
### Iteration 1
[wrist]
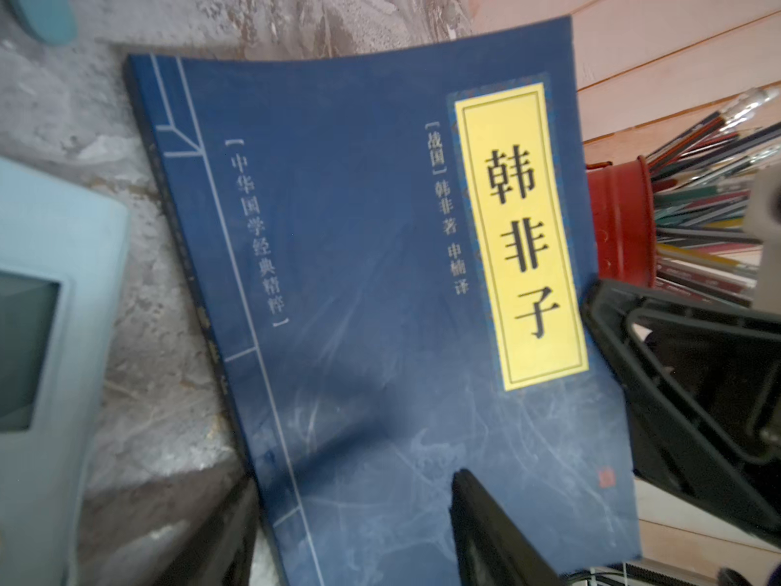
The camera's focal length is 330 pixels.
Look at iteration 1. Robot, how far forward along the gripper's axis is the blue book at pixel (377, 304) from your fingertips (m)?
0.03 m

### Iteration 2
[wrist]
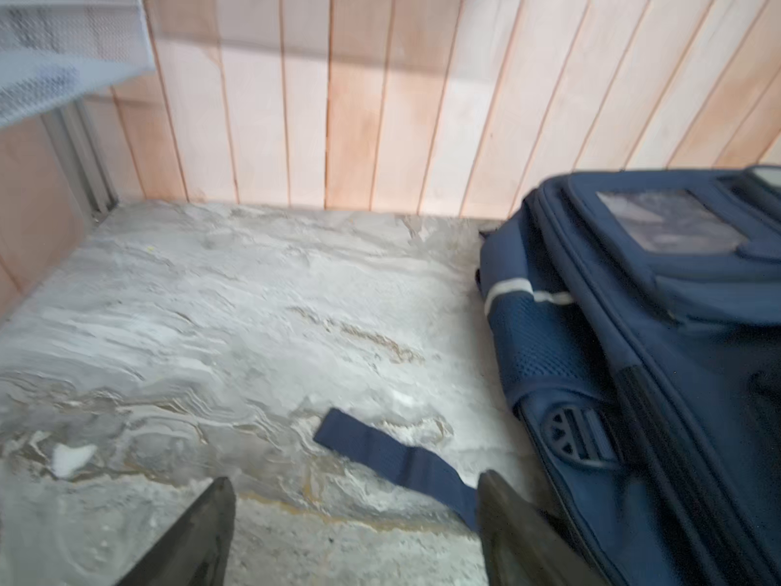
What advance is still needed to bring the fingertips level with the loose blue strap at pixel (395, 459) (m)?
0.07 m
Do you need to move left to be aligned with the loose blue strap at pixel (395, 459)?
Nope
